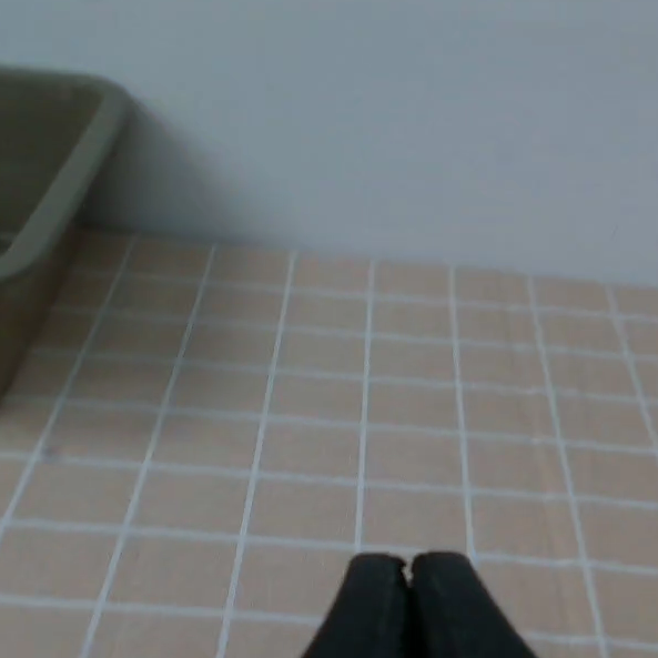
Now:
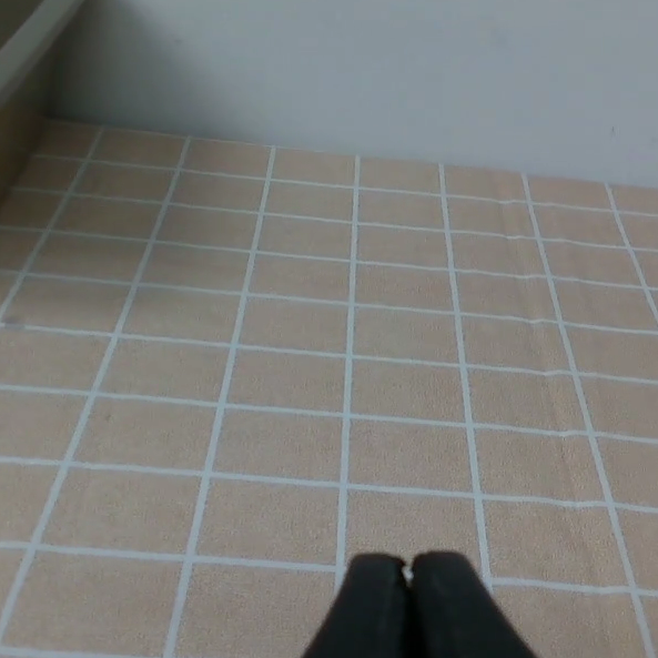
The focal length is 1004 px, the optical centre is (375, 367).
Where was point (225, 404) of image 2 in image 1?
[246, 537]
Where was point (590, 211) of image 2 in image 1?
[592, 316]
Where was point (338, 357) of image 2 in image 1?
[351, 484]
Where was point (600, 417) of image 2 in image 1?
[594, 545]
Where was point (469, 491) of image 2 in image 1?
hidden
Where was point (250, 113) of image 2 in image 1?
[269, 222]
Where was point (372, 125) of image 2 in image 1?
[384, 232]
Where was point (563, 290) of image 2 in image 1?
[563, 405]
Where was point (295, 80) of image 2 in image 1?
[312, 193]
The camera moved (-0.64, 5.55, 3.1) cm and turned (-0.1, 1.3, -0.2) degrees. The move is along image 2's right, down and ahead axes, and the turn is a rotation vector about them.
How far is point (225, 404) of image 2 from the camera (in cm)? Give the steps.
In image 1: (246, 537)
Lens distortion: small
Corrected for the turn = (246, 537) rotated by (0.1, -1.3, 0.2) degrees = (222, 535)
Shift in y = 535 - 404 = 131 px
Pixels from centre = 535 - 367 = 168 px
Depth = (focal length * move down - pixels from centre * move ahead) / shift = (1004 * 5.55 - 168 * 3.1) / 131 = (5572.2 - 520.8) / 131 = 5051.4 / 131 = 38.6 cm
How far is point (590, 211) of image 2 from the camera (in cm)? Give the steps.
In image 1: (592, 316)
Lens distortion: small
Corrected for the turn = (592, 316) rotated by (0.1, -1.3, 0.2) degrees = (568, 315)
Shift in y = 315 - 211 = 104 px
Pixels from centre = 315 - 367 = -52 px
Depth = (focal length * move down - pixels from centre * move ahead) / shift = (1004 * 5.55 - (-52) * 3.1) / 104 = (5572.2 - (-161.2)) / 104 = 5733.4 / 104 = 55.1 cm
